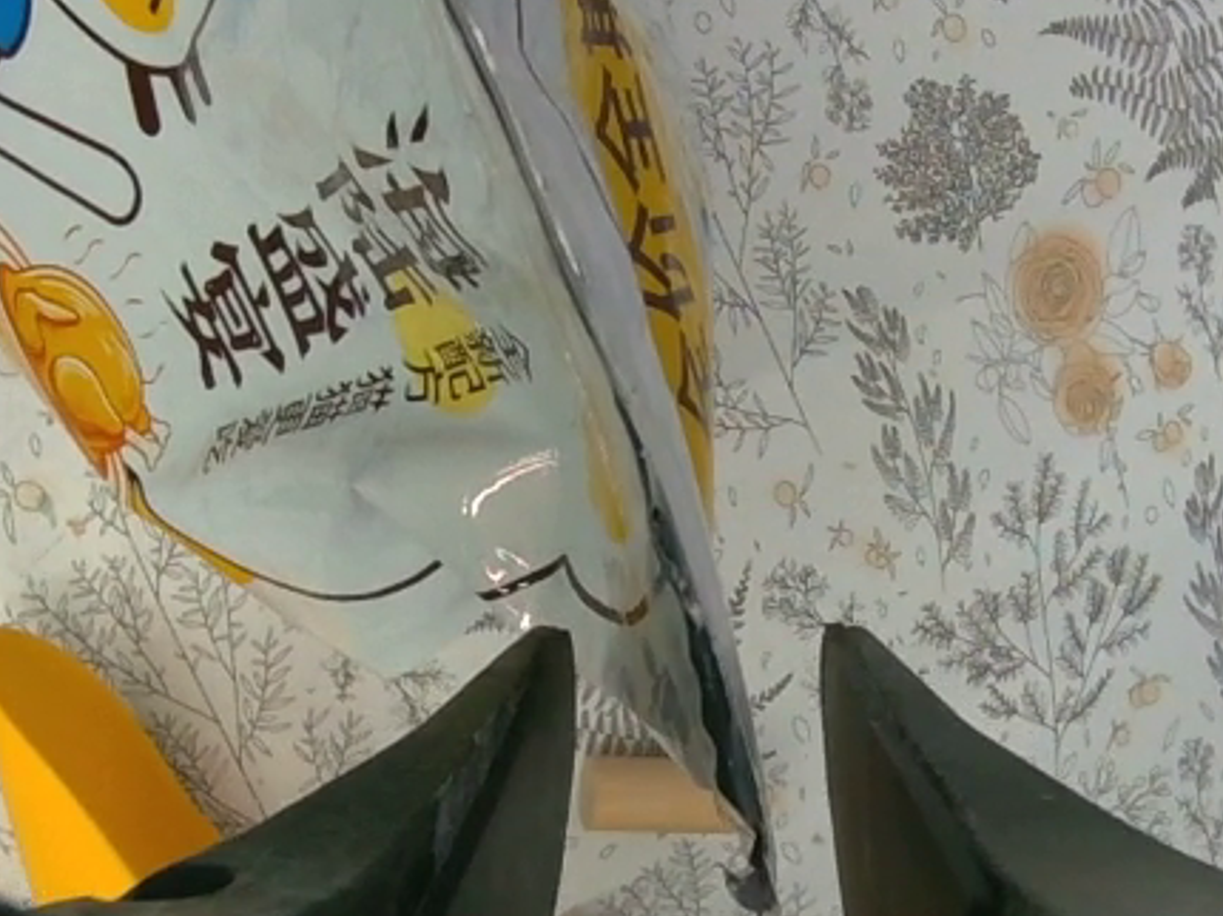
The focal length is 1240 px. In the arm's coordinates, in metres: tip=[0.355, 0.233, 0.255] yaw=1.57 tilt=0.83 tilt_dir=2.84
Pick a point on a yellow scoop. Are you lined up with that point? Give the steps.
Yellow scoop: pixel (109, 820)
Going straight down, the gripper lands at: (458, 480)
Gap right in the picture ≈ -0.097 m
Gap up in the picture ≈ -0.080 m
Picture right, in the arm's axes = (cos(yaw), sin(yaw)) = (cos(1.57), sin(1.57)) = (0.001, 1.000)
Picture up, in the arm's axes = (-sin(yaw), cos(yaw)) = (-1.000, 0.001)
Move = gap right × picture right + gap up × picture up = -0.097 × (0.001, 1.000) + (-0.080) × (-1.000, 0.001) = (0.080, -0.097) m
New position = tip + move = (0.355, 0.233) + (0.080, -0.097) = (0.435, 0.136) m
Length of the move = √(0.080² + (-0.097)²) = 0.126 m
Lined up (within 0.02 m)? 0.126 ≥ 0.02, so no
